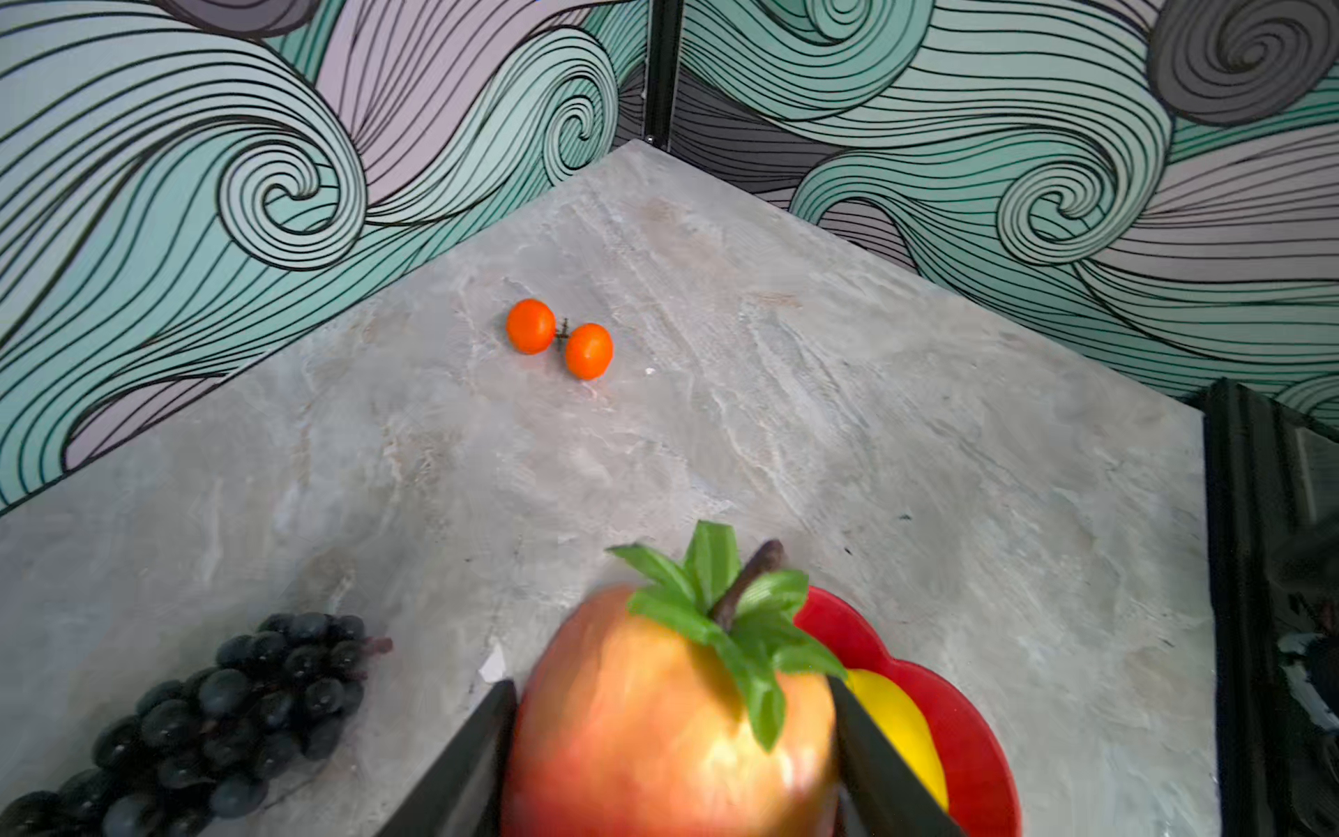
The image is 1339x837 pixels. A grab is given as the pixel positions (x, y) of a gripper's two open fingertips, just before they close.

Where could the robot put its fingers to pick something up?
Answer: [[555, 365], [623, 363]]

